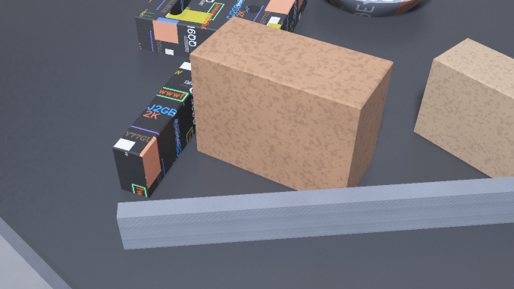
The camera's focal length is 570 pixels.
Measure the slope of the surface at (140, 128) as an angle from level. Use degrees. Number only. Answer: 0
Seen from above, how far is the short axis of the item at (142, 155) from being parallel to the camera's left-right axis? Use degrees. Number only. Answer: 20
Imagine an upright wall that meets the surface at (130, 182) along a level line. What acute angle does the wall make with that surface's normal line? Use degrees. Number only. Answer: 90
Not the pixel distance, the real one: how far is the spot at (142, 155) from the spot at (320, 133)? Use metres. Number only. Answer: 0.080
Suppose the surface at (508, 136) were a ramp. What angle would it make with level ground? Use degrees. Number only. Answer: 90
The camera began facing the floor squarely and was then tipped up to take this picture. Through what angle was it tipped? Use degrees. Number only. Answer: 49
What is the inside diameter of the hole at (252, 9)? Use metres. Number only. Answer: 0.010
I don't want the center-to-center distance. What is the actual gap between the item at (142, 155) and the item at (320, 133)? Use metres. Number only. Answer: 0.007
